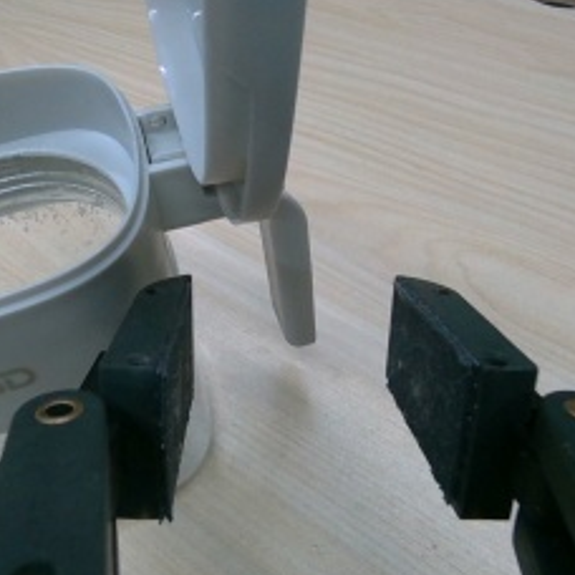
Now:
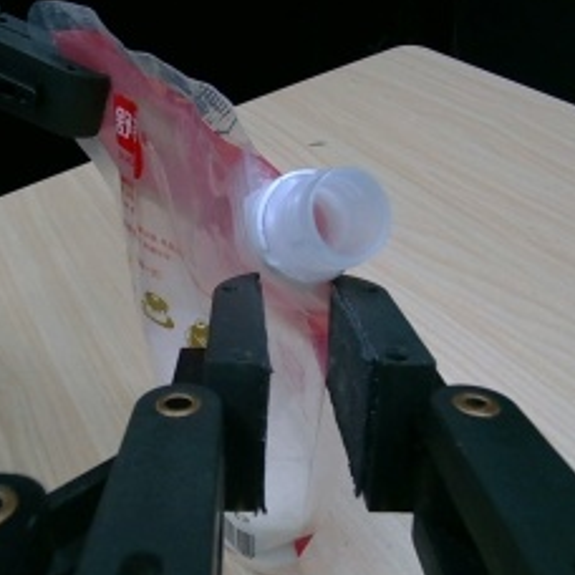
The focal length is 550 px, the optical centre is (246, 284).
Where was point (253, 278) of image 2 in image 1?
moved
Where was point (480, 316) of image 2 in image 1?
[133, 26]
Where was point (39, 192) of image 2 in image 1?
out of view
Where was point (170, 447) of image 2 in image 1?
on the gripper
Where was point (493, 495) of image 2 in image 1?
on the gripper
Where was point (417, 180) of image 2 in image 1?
out of view
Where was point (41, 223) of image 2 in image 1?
out of view
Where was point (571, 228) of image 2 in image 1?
out of view
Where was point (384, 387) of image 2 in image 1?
on the gripper
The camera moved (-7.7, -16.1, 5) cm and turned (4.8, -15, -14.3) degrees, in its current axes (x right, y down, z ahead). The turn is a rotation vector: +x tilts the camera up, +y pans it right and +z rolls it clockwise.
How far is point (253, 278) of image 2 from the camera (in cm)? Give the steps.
Match in image 1: it moved, so can't triangulate
Depth ≈ 11.1 cm
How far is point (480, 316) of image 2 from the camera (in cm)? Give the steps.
Match in image 1: (133, 26)
Lens distortion: small
Corrected for the turn = (133, 26) rotated by (-4.8, 15, 14.3) degrees = (337, 80)
Disparity in y = 80 - 316 = -236 px
Pixels from centre = 80 - 284 = -204 px
Depth = (focal length × move down - pixels from centre × move ahead) / disparity = (550 × (-16.1) - (-204) × 5) / (-236) = (-8855 - (-1020)) / (-236) = -7835 / (-236) = 33.2 cm
